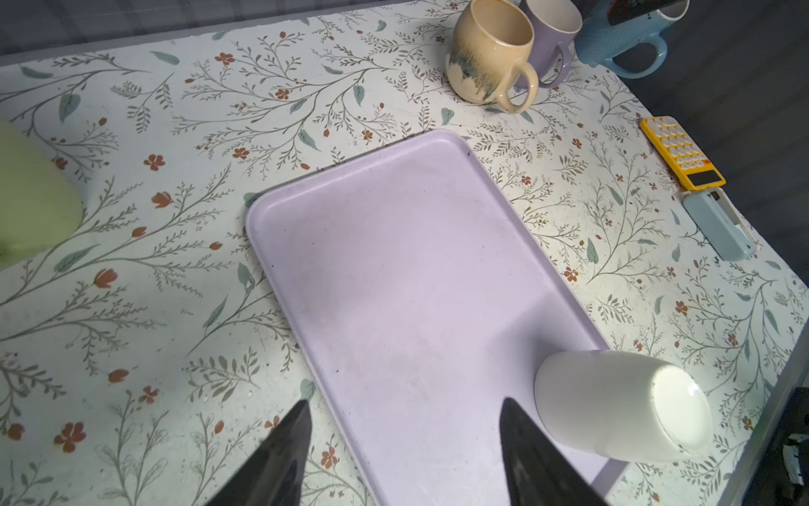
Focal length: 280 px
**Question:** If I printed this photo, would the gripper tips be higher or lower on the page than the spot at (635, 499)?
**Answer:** higher

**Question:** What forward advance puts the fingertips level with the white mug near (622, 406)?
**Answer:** 72 mm

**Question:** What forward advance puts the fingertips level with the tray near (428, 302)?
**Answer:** 172 mm

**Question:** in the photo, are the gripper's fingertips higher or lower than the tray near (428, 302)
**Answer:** lower

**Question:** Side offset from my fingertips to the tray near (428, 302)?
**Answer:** right: 26 mm

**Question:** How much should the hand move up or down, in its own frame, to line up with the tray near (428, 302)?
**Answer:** down: 82 mm

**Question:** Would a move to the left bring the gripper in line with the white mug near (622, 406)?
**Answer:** no

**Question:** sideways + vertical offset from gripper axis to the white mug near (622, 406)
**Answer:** right: 157 mm and down: 96 mm

